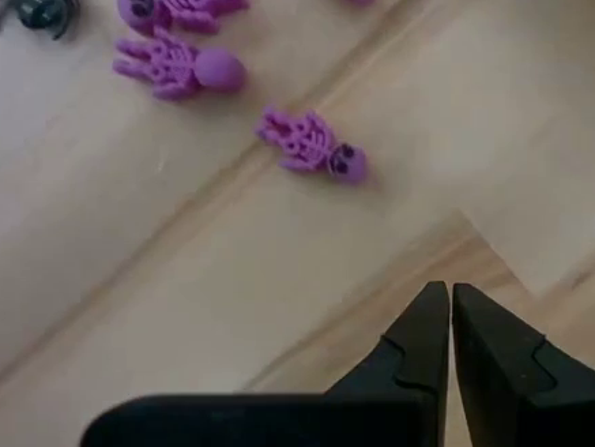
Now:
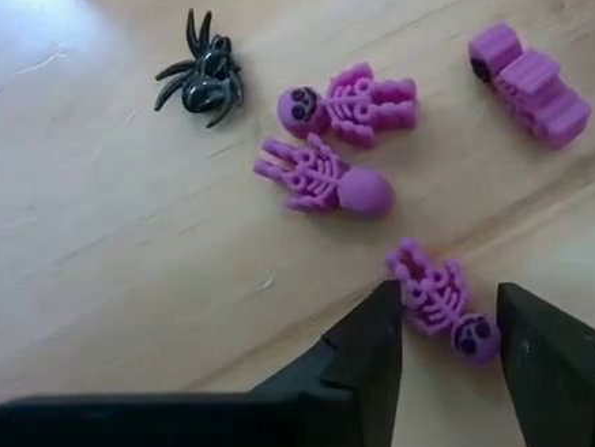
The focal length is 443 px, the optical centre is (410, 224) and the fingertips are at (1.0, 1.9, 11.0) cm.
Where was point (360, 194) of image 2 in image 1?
[215, 71]
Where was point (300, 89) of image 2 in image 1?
out of view
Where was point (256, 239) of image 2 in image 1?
[137, 133]
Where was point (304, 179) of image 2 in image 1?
[162, 69]
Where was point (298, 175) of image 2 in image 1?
[156, 66]
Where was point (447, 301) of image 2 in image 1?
[316, 141]
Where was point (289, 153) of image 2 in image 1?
[142, 48]
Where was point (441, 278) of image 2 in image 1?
[305, 127]
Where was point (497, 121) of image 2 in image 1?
out of view
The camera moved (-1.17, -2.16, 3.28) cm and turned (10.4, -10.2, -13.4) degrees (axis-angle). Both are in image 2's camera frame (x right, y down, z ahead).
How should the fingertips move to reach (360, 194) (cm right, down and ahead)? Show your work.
In image 1: (215, 71)
Lens distortion: small
Without the rotation = (215, 71) rotated by (-10.4, 10.2, 13.4) degrees = (337, 134)
Shift in y = 134 − 194 = -60 px
Pixels from centre = 134 − 224 = -90 px
Depth = (focal length × move down − pixels from centre × move ahead) / shift = (443 × (-2.16) − (-90) × 3.28) / (-60) = (-956.88 − (-295.2)) / (-60) = -661.68 / (-60) = 11.0 cm
Right of the camera = (x − centre x) × depth / focal length = (360 − 410) × 11.0 / 443 = -1.2 cm
Down from the camera = (y − centre y) × depth / focal length = (194 − 224) × 11.0 / 443 = -0.7 cm
Offset = (right, down, depth) − fingertips = (-1.2, -0.7, 11.0) − (1.0, 1.9, 11.0) = (-2.2, -2.6, 0.0) cm
Between the fingers? no
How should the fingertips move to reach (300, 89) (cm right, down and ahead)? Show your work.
In image 1: out of view, so can't triangulate
Depth by eye ≈ 10.9 cm
Right of the camera = (x − centre x) × depth / focal length = (300 − 410) × 10.9 / 443 = -2.7 cm
Down from the camera = (y − centre y) × depth / focal length = (89 − 224) × 10.9 / 443 = -3.3 cm
Offset = (right, down, depth) − fingertips = (-2.7, -3.3, 10.9) − (1.0, 1.9, 11.0) = (-3.7, -5.2, -0.1) cm
Between the fingers? no
